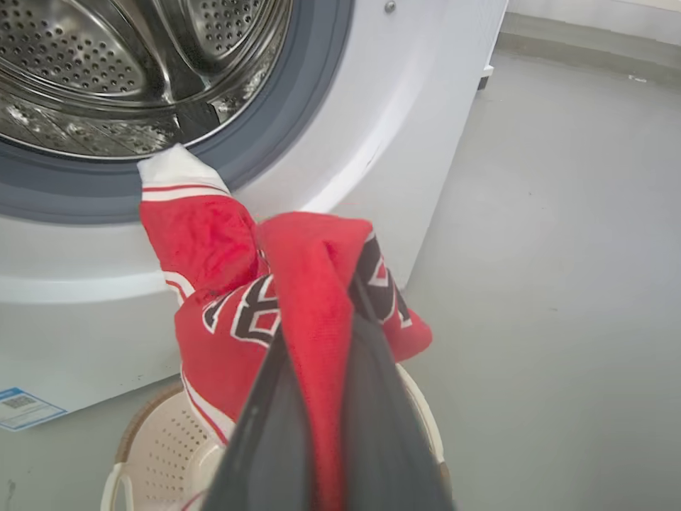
deeper of the spot at <72, 253> and the spot at <483, 278> = the spot at <483, 278>
measured depth of the spot at <482, 363> = 55.6 cm
the spot at <328, 182> distance from viewpoint = 35.9 cm
depth order the spot at <452, 20> vs the spot at <9, 332> - farther = the spot at <9, 332>
the spot at <452, 20> / the spot at <573, 287> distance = 57.3 cm
depth of the spot at <573, 287> = 65.0 cm
